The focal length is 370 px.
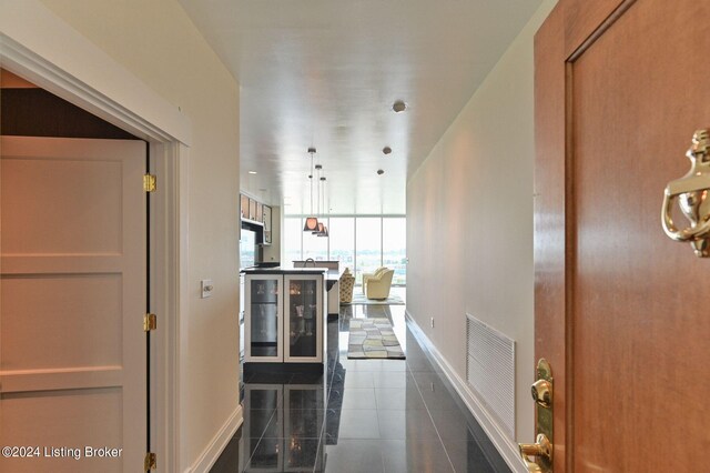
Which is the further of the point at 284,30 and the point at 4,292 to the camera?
the point at 284,30

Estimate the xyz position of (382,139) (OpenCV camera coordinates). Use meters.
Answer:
(0.33, -1.18, 4.43)

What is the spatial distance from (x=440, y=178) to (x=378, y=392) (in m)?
2.51

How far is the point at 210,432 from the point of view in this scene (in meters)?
2.41

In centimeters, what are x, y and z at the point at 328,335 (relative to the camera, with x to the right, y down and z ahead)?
(-42, 161, 593)

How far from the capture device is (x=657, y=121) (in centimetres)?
54

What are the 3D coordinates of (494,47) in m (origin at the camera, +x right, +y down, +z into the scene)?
(0.90, -1.23, 2.38)

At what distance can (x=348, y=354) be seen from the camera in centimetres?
491

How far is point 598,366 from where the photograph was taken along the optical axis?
26.9 inches

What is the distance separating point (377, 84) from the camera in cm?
292

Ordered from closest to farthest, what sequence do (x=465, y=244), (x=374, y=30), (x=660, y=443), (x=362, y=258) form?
(x=660, y=443), (x=374, y=30), (x=465, y=244), (x=362, y=258)

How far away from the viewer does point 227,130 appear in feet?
9.02

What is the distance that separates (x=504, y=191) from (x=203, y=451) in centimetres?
257

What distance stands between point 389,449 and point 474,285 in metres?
1.42

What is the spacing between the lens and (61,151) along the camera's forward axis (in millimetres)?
1833

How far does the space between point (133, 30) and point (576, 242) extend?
1893 millimetres

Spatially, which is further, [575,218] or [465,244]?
[465,244]

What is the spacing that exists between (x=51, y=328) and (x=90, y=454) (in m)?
0.66

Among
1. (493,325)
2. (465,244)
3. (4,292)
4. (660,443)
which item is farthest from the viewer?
(465,244)

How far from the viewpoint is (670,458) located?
52 cm

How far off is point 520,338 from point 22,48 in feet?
8.39

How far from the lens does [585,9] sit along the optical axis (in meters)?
0.72

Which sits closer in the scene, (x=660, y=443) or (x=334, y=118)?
(x=660, y=443)
